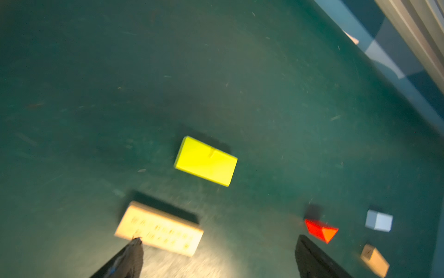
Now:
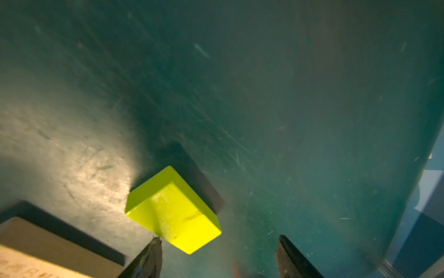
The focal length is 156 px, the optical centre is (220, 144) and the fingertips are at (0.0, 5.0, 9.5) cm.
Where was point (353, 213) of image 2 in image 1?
[338, 109]
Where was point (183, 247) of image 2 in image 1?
[220, 180]
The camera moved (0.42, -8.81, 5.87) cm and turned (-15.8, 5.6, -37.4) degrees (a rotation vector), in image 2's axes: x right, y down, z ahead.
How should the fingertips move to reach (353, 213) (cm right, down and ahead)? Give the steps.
Match in image 1: (338, 109)
Lens distortion: small, but non-square pixels can throw off triangulation
Depth by eye ~ 21.7 cm
Right of the camera ~ 18.7 cm
Down from the camera ~ 9.0 cm
Offset = (right, down, depth) - fingertips = (18.7, 9.0, 21.7) - (0.0, 5.0, 9.5) = (18.7, 4.0, 12.2) cm
Between the fingers? no
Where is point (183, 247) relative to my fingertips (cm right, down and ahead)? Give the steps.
Match in image 1: (220, 180)
Lens distortion: small
Corrected for the turn = (220, 180) rotated by (15.8, -5.6, 37.4) degrees = (198, 127)
Parallax in y = 127 - 247 = -120 px
Pixels from centre = 127 - 144 = -17 px
Depth = (focal length * move down - pixels from centre * move ahead) / parallax = (156 * (-8.81) - (-17) * 5.87) / (-120) = (-1374.36 - (-99.79)) / (-120) = -1274.57 / (-120) = 10.6 cm
Right of the camera ~ -2.5 cm
Down from the camera ~ 6.6 cm
Offset = (right, down, depth) - fingertips = (-2.5, 6.6, 10.6) - (0.0, 5.0, 9.5) = (-2.5, 1.6, 1.1) cm
Between the fingers? no
